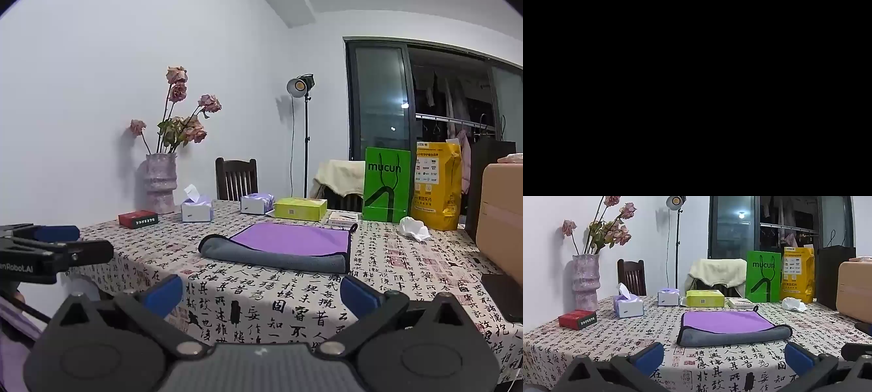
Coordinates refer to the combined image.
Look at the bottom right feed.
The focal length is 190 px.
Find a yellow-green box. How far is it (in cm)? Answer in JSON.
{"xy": [705, 298], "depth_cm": 82.9}
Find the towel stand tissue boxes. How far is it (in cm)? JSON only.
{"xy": [628, 304], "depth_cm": 60.1}
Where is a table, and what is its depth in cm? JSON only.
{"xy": [598, 344], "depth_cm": 37.7}
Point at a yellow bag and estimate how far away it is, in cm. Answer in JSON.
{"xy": [797, 275], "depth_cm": 95.9}
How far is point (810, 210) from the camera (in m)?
3.062
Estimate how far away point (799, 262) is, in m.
0.945
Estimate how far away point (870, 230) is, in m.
2.456
